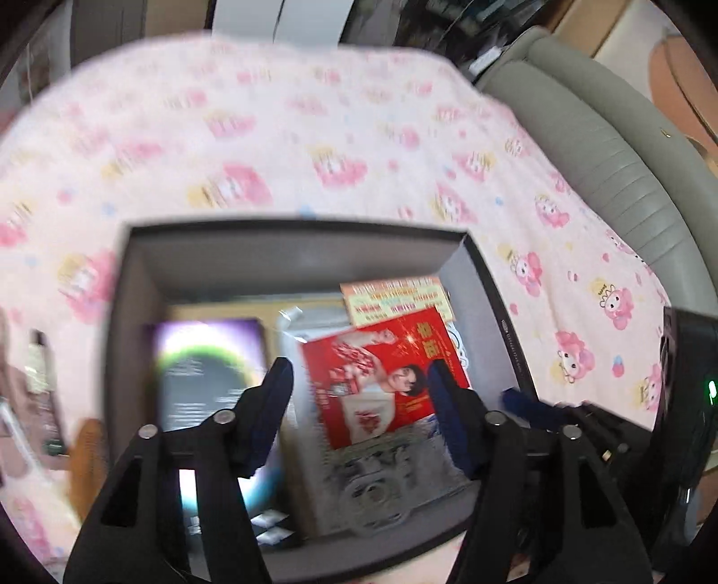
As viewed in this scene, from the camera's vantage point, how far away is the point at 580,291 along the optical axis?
0.382 m

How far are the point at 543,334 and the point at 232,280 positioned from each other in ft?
1.448

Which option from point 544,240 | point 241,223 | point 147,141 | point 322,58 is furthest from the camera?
point 322,58

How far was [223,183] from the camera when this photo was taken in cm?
32.4

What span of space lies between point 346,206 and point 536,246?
0.368 m

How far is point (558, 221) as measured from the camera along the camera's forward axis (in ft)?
1.480

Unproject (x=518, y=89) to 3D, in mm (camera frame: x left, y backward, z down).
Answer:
(-686, -779, -868)

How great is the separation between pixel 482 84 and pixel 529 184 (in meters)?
0.883

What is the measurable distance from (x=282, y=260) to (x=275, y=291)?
33mm

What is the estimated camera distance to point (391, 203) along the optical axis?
1.324ft

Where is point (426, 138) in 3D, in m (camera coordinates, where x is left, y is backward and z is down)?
(-0.158, -0.548, -0.356)

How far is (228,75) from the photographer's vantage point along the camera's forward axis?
1.560ft

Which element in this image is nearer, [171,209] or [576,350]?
[171,209]

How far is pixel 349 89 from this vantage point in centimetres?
58.5

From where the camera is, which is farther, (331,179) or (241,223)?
(331,179)

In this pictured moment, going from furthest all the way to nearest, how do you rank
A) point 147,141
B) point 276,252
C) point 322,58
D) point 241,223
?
point 322,58 > point 147,141 > point 276,252 > point 241,223

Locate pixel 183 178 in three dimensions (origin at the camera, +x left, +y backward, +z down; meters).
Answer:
(0.243, -0.306, -0.161)

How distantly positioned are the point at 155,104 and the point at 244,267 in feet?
1.666

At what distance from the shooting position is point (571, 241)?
426 mm

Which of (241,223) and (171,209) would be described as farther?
(171,209)

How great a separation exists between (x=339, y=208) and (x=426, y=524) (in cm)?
39.5

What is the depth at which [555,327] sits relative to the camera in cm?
37.2

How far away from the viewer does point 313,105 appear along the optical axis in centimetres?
49.1
